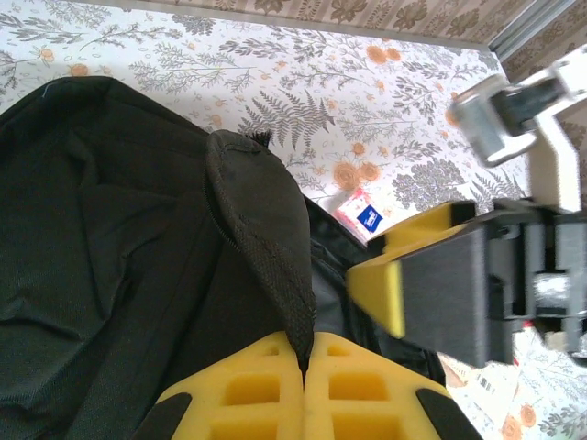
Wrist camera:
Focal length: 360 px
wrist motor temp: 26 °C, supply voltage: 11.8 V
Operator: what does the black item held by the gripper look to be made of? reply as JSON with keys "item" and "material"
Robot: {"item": "black item in the gripper", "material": "fabric"}
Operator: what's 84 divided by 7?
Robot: 84 divided by 7 is 12.
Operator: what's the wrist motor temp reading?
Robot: The wrist motor temperature reads 26 °C.
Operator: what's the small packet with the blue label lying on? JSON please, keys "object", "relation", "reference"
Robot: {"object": "small packet", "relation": "on", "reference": "floral-patterned surface"}
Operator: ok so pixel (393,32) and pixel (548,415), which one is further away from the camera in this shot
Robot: Pixel (393,32).
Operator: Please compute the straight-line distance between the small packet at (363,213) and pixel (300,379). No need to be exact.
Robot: 40 cm.
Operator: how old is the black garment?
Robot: Can't tell from the photo.
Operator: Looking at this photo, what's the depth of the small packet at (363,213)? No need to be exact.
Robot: 46 cm.
